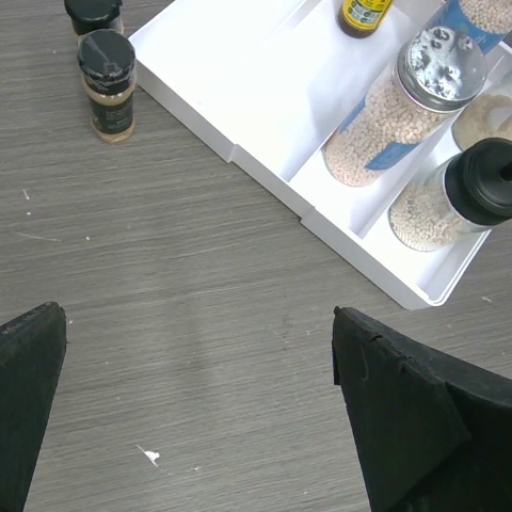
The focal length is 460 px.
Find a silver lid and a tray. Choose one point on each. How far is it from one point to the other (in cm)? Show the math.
Silver lid: pixel (443, 68), depth ≈ 29.6 cm
Tray: pixel (254, 74), depth ≈ 45.1 cm
Offset in the image plane ≈ 12.1 cm
Depth offset = 45.1 - 29.6 = 15.5 cm
Total distance = √(offset in the image plane² + depth offset²) = √(12.1² + 15.5²) = 19.7 cm
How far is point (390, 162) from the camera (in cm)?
38.3
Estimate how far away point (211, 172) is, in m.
0.427
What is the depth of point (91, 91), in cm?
34.7
